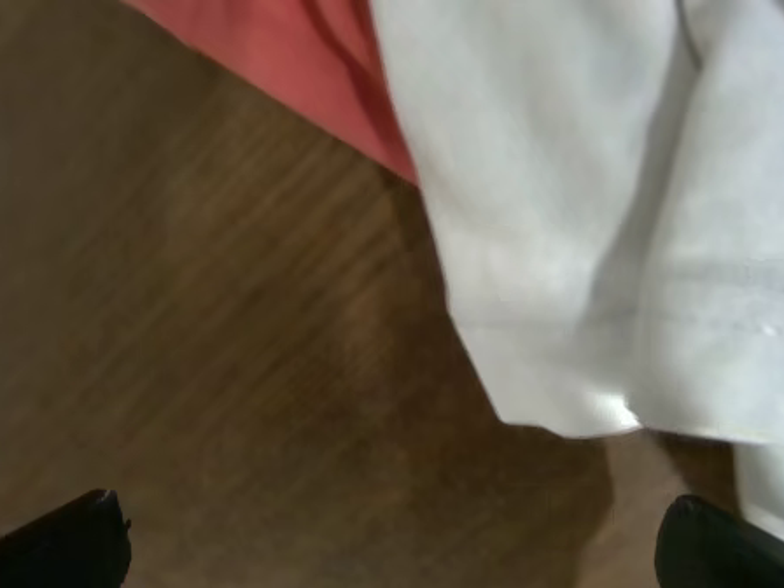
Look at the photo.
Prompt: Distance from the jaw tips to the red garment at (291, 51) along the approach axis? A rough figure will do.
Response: 2 inches forward.

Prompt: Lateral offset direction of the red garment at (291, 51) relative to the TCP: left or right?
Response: Left, no doubt.

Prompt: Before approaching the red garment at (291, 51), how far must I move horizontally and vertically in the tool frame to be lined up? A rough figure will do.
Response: It's 1 inch left and 3 inches up in the gripper's frame.

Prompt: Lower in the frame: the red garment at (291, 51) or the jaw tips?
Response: In the frame, the jaw tips appear lower than the red garment at (291, 51).

